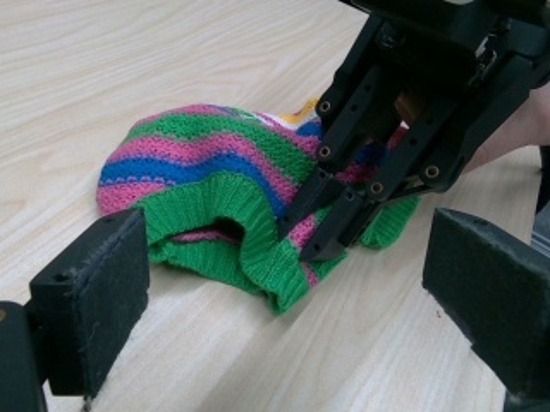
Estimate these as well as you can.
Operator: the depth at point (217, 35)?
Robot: About 0.344 m.
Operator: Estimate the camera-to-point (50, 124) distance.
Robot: About 0.220 m.
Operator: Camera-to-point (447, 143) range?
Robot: About 0.152 m.
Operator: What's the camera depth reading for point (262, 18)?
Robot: About 0.391 m.
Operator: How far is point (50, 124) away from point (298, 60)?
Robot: About 0.219 m.
